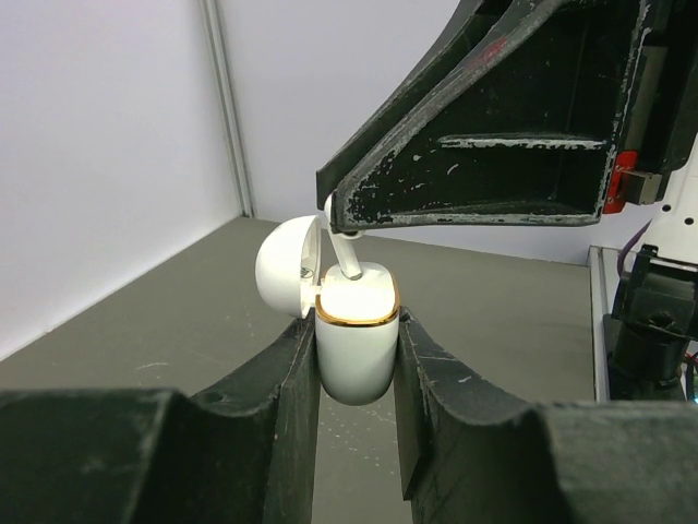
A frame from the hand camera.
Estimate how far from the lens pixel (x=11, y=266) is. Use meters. It's roughly 0.580 meters from the lens.
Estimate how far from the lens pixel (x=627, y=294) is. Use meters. It's roughly 0.410 meters from the lens.
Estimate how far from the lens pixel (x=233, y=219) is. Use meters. It's roughly 0.940 meters from the lens.
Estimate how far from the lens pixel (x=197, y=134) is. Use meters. It's roughly 0.847 meters from the lens.
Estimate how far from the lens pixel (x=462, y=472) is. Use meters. It's roughly 0.055 meters from the lens.
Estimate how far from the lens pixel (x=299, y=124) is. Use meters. It's roughly 0.859 meters from the lens.
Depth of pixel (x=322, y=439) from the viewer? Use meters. The camera is 0.426 meters from pixel (x=322, y=439).
